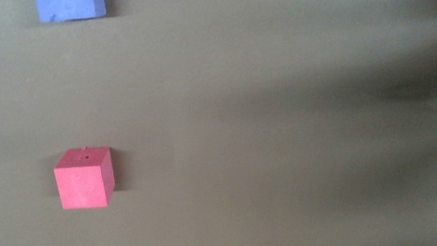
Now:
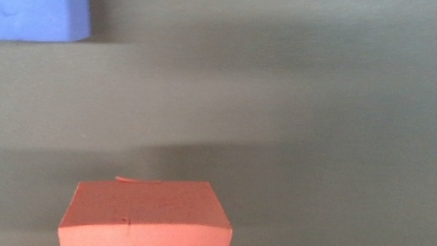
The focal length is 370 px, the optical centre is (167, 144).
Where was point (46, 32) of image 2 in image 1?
[85, 14]
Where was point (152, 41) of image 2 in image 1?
[139, 13]
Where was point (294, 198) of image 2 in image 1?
[229, 94]
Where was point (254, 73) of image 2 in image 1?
[195, 24]
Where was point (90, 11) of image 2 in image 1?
[106, 1]
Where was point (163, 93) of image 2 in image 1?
[147, 41]
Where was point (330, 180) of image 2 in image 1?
[249, 82]
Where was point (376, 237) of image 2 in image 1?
[283, 115]
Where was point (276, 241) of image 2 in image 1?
[223, 122]
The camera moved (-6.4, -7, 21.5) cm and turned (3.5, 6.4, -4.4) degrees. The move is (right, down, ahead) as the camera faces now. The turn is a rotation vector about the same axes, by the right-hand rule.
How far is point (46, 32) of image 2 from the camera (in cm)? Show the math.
Match in image 1: (85, 14)
Lens distortion: small
Without the rotation = (85, 14) rotated by (-3.5, -6.4, 4.4) degrees = (52, 28)
Shift in x = 52 - 46 = 6 px, too small to triangulate
Estimated depth ~ 17.3 cm
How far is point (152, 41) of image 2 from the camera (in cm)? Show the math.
Match in image 1: (139, 13)
Lens distortion: small
Without the rotation = (139, 13) rotated by (-3.5, -6.4, 4.4) degrees = (107, 33)
Shift in x = 107 - 152 = -45 px
Pixels from centre = 107 - 167 = -60 px
Depth = (focal length * move right - pixels from centre * move ahead) / shift = (370 * (-6.4) - (-60) * 21.5) / (-45) = (-2368 - (-1290)) / (-45) = -1078 / (-45) = 24.0 cm
